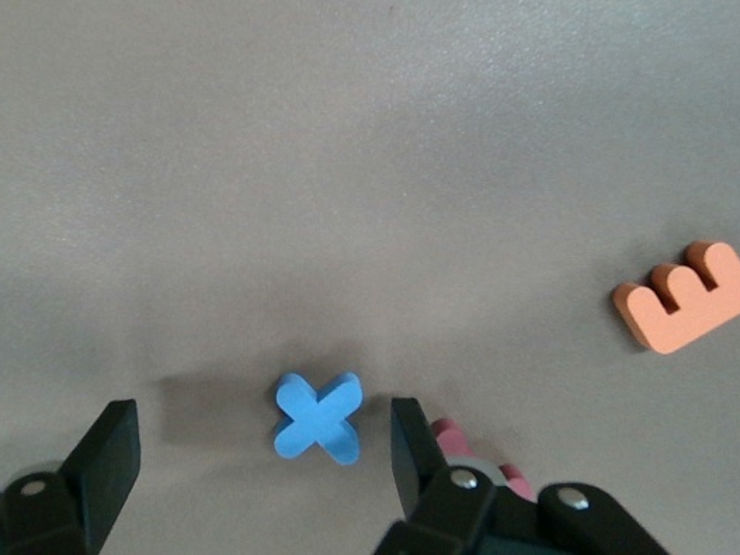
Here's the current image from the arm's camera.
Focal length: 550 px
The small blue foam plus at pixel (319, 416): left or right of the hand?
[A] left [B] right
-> B
